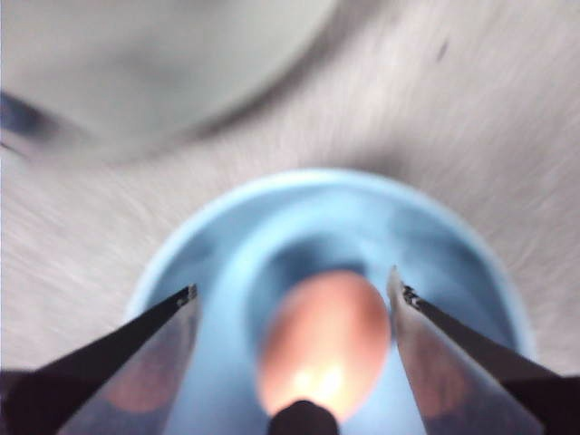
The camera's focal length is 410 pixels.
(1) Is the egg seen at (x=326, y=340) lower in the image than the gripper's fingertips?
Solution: yes
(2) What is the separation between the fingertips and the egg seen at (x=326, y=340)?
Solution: 2 centimetres
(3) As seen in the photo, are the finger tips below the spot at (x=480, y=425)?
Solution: no
